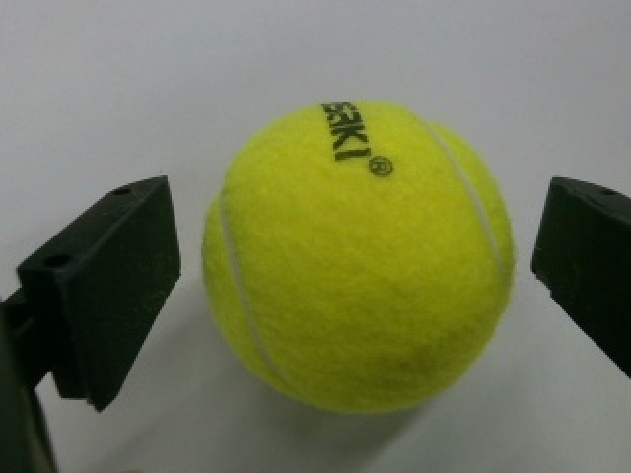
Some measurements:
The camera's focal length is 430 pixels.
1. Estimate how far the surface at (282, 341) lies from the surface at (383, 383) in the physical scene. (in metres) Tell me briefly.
0.018 meters or so.
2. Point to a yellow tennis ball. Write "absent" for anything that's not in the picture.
(355, 267)
